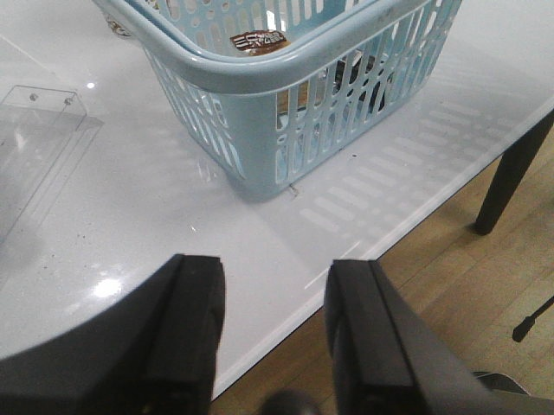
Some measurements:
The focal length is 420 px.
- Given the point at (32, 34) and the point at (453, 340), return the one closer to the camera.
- Looks like the point at (32, 34).
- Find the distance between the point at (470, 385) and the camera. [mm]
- It's roughly 71 mm from the lens.
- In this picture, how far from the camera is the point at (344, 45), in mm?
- Somewhere near 276 mm.
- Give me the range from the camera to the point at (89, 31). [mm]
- Depth: 593 mm.
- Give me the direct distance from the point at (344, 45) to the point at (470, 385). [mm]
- It comes to 241 mm.
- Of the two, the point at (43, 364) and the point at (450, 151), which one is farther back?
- The point at (450, 151), I'd say.
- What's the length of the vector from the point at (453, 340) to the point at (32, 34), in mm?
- My estimate is 1114 mm.
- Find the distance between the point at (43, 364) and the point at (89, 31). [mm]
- About 622 mm apart.
